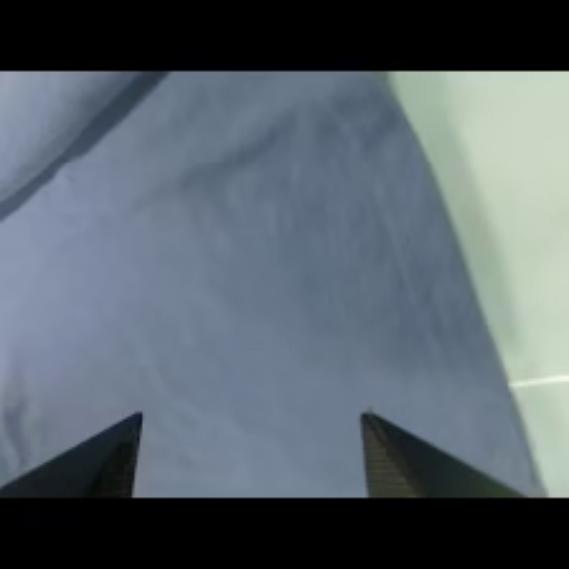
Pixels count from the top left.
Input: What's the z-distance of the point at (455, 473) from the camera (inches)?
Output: Depth: 5.7 inches.
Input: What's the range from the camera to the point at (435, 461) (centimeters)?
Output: Close to 15.2 centimeters.
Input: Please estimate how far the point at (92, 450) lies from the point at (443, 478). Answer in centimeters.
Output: They're about 9.1 centimeters apart.
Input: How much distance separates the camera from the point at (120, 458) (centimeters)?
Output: The depth is 16.9 centimeters.
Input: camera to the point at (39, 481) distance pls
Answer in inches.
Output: Approximately 5.4 inches.
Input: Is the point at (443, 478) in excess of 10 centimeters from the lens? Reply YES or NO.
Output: YES
